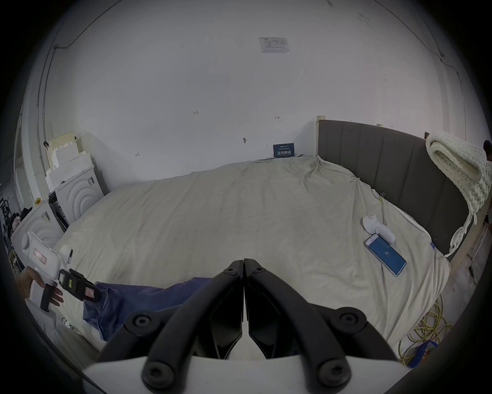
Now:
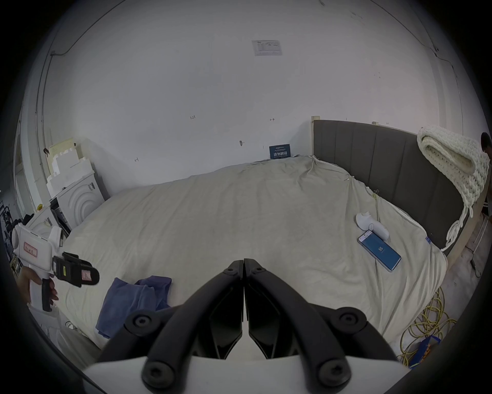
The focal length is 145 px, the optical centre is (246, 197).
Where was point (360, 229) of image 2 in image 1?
[366, 232]
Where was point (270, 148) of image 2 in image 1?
[274, 146]
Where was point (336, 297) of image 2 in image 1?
[342, 301]
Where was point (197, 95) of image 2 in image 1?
[201, 90]
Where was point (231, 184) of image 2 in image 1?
[234, 182]
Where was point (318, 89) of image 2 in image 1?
[324, 89]
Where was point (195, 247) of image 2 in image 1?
[197, 247]
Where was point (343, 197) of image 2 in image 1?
[349, 199]
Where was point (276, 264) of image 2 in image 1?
[282, 267]
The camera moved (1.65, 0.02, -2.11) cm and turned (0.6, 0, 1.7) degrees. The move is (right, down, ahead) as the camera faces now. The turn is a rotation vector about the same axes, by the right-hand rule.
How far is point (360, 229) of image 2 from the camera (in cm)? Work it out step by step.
In image 1: (366, 232)
Lens distortion: too large to triangulate
Depth by eye: about 36.8 cm
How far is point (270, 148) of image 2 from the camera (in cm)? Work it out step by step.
In image 1: (274, 146)
Lens distortion: small
With the camera's turn undone = (274, 146) rotated by (-0.6, 0, -1.7) degrees = (272, 147)
Shift in x = 272 - 270 = 2 px, too small to triangulate
Depth by eye: about 115.2 cm
